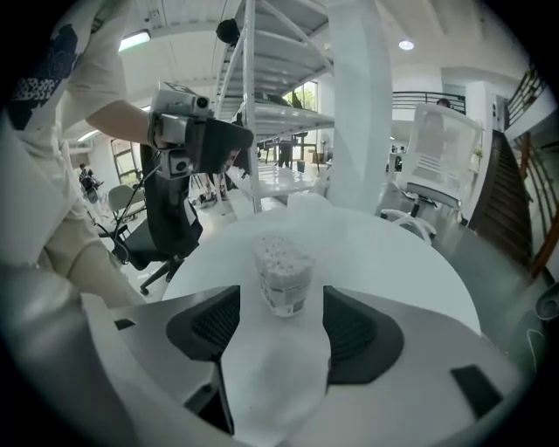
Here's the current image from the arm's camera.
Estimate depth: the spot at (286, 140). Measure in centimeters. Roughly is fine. 309 cm
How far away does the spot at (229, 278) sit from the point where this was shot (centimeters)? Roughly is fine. 17 cm
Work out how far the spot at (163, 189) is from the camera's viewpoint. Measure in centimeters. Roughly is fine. 51 cm
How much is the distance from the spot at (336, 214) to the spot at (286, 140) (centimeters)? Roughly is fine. 347 cm
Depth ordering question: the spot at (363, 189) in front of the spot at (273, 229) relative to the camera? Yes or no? no
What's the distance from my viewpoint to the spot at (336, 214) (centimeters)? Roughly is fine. 33 cm
